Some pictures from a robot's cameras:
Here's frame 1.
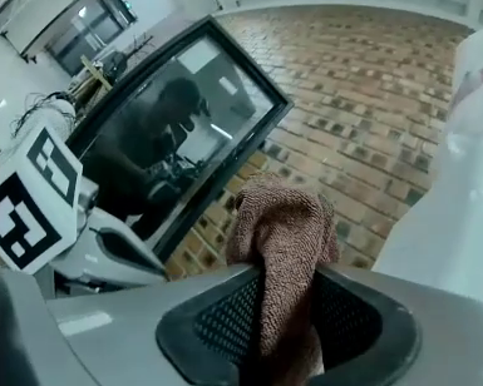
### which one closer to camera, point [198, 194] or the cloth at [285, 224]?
cloth at [285, 224]

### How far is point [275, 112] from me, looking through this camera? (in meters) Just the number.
0.523

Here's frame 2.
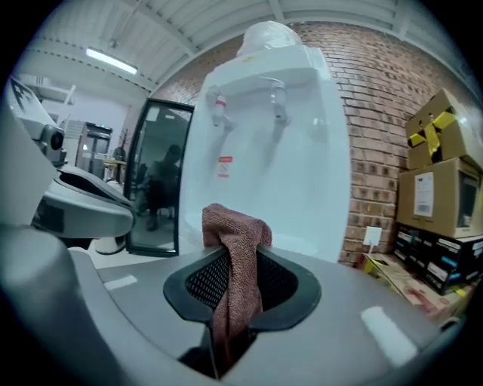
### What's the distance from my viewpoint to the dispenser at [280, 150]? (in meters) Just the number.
0.175

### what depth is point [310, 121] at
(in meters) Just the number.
0.153

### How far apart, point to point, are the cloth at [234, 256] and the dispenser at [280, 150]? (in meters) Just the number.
0.163

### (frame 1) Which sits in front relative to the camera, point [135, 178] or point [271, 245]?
point [271, 245]

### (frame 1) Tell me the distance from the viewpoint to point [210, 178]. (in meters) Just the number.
0.513

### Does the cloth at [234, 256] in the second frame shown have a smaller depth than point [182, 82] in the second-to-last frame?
Yes.

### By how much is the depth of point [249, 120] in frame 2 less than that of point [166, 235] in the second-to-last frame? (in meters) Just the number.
0.302

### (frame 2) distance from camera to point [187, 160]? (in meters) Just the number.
0.231

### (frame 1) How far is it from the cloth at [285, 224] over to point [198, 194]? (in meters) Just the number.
0.433

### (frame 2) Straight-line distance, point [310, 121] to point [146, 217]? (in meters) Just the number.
0.880

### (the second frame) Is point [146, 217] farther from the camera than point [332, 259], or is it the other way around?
point [146, 217]

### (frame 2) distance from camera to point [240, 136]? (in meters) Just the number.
0.209

